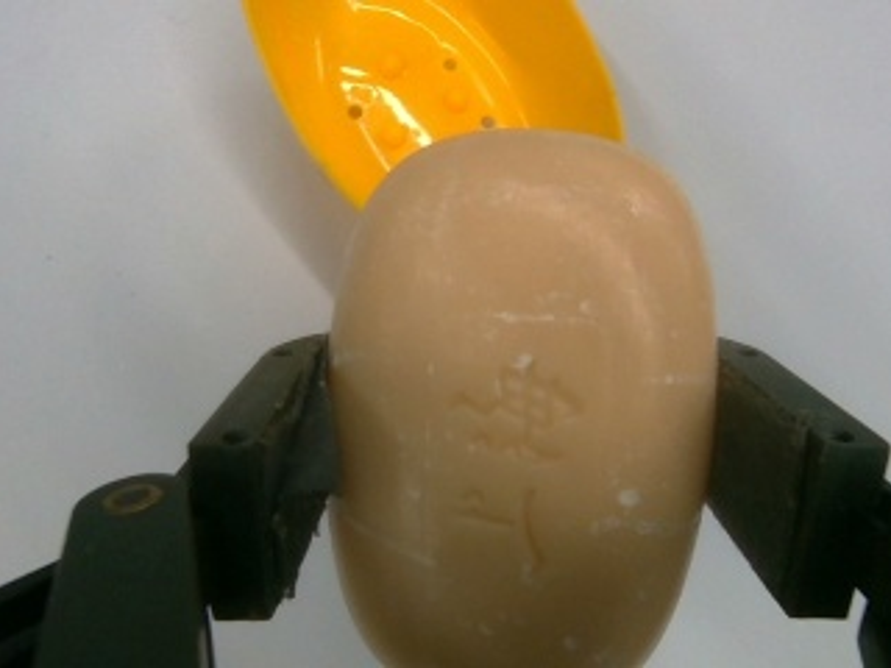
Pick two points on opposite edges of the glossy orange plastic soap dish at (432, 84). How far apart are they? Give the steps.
Physical span ≈ 8.3 cm
Edge pixels: (285, 107), (585, 30)
Span in the image = √((585 - 285)² + (107 - 30)²) = 310 px
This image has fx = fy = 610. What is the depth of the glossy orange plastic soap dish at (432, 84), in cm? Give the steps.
Depth = focal length × physical span / span in the image = 610 × 8.3 / 310 = 16.3 cm
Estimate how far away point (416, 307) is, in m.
0.08
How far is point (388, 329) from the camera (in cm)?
7.7
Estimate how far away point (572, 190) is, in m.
0.08
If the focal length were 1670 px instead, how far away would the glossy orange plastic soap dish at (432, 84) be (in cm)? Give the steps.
Depth = focal length × physical span / span in the image = 1670 × 8.3 / 310 = 44.7 cm
